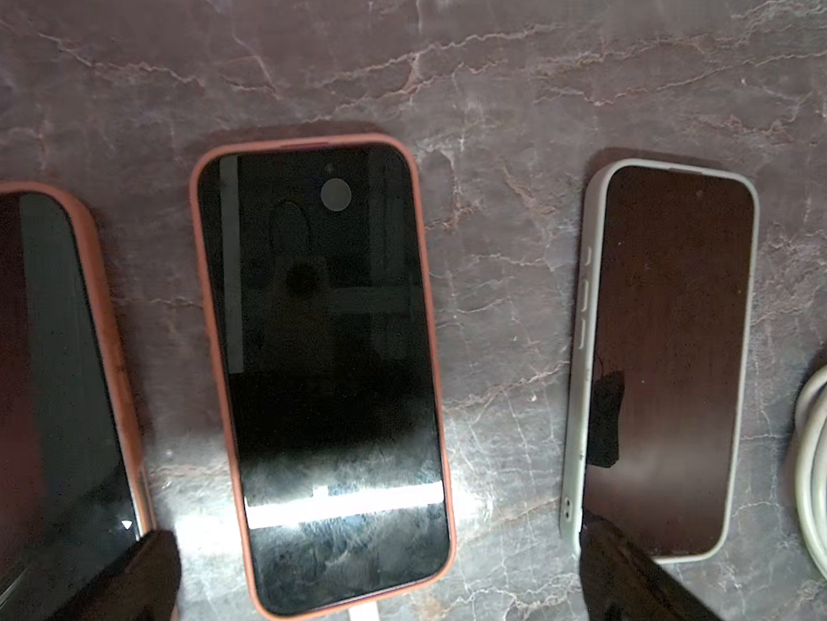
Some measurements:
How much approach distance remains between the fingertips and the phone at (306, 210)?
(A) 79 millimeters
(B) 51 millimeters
A
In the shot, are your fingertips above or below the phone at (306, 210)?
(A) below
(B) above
A
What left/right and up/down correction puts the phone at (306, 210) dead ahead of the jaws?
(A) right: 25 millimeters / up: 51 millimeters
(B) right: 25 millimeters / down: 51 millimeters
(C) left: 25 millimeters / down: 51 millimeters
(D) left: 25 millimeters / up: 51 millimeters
D
